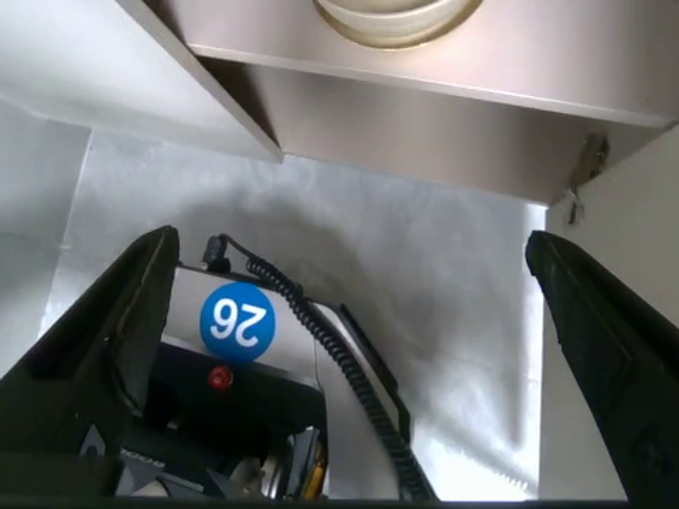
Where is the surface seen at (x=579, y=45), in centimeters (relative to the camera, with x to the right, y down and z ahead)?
(17.7, -15.4, 34.6)

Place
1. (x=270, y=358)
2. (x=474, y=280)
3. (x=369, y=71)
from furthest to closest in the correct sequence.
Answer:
(x=474, y=280) > (x=270, y=358) > (x=369, y=71)

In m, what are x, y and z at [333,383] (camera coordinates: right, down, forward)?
(-0.008, 0.150, 0.539)

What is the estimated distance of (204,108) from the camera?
535mm

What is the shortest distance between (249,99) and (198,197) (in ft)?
0.717

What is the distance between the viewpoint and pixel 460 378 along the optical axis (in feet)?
2.457

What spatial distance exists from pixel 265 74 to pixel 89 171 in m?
0.425

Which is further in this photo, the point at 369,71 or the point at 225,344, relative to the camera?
the point at 225,344

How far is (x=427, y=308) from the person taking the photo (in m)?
0.761

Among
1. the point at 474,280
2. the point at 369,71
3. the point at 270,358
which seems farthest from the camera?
the point at 474,280

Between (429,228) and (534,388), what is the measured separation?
298mm

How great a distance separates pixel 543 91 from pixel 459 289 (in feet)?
1.461

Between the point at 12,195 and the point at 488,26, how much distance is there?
796 mm

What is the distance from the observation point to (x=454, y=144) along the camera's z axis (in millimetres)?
636

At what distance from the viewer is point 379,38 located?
0.362 metres

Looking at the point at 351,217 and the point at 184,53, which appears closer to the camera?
the point at 184,53

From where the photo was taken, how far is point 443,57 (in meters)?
0.361

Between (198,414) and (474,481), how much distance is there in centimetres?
45.2

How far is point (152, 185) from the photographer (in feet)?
2.771

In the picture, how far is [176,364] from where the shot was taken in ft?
1.919

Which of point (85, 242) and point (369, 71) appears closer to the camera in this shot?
point (369, 71)

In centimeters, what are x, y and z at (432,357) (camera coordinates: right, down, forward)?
(14.9, 16.6, 75.8)

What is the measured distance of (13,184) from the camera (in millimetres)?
766
